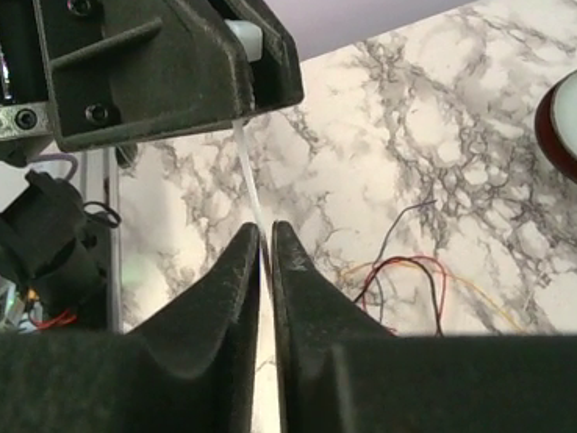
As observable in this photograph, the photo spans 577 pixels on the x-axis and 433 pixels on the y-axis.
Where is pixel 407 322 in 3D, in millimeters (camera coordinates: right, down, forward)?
(96, 85, 508)

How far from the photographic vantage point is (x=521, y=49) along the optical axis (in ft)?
2.308

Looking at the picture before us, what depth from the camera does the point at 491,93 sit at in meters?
0.666

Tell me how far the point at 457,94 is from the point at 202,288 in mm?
628

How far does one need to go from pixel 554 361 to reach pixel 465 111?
25.90 inches

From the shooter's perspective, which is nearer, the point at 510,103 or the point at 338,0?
the point at 510,103

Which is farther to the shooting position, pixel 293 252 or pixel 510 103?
pixel 510 103

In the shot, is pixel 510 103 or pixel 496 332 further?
pixel 510 103

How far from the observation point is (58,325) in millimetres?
574

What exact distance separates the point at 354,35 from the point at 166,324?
2.621 ft

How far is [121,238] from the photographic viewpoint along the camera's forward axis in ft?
2.161

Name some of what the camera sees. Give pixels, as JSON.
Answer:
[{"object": "thin white zip tie", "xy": [255, 199]}]

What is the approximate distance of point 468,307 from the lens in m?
0.504

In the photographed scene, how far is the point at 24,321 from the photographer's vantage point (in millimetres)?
579

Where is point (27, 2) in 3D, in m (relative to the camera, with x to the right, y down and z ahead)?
(-0.078, -0.063, 0.175)

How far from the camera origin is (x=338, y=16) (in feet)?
2.640

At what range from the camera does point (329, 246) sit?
0.582 m

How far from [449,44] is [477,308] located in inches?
14.79
